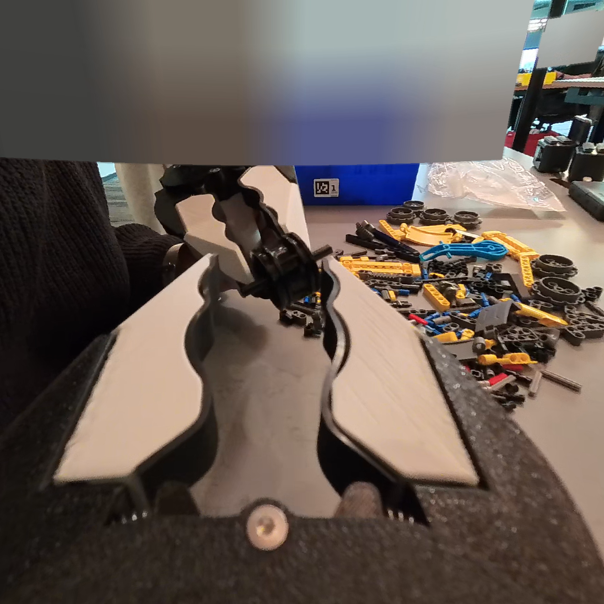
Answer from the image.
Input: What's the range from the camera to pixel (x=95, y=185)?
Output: 28.1 cm
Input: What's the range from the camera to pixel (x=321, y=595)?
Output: 4.7 cm
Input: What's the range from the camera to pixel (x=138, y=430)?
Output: 6.8 cm
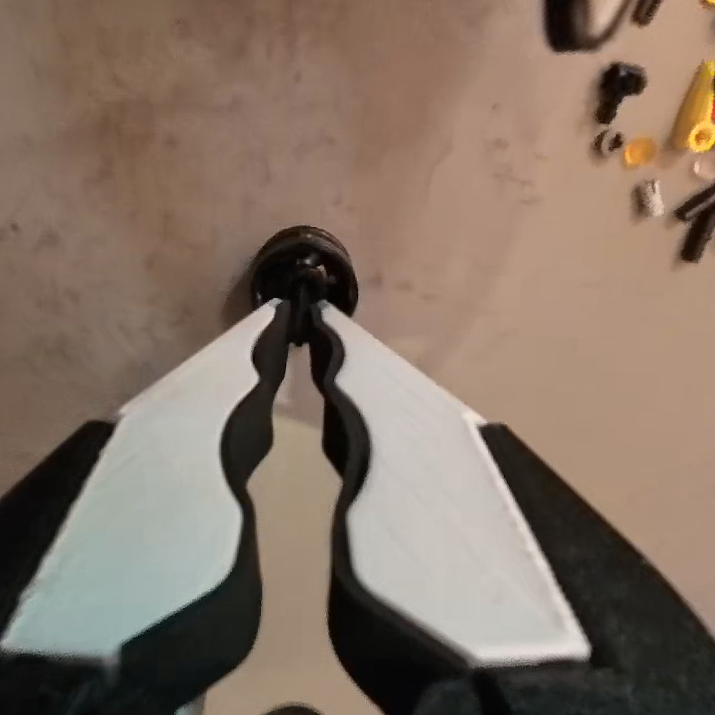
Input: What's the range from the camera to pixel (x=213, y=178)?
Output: 17.4 cm
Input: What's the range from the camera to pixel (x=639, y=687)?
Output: 6.3 cm
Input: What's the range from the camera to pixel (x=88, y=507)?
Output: 7.7 cm
